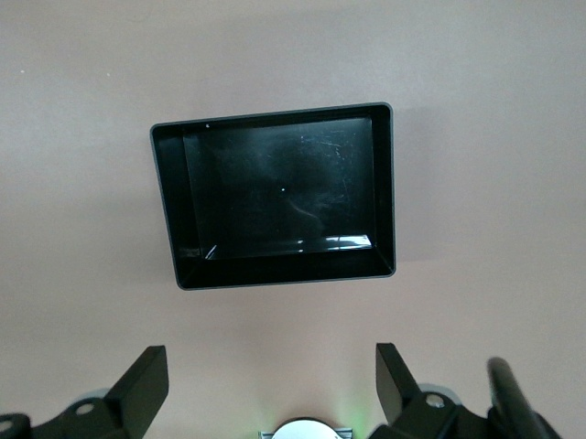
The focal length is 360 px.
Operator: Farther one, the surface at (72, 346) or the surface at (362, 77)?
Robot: surface at (72, 346)
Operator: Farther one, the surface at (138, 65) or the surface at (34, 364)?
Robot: surface at (34, 364)
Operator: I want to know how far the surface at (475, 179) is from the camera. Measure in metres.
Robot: 0.561
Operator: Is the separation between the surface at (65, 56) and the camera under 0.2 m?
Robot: no
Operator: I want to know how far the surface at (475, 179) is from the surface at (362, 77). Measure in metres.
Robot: 0.242
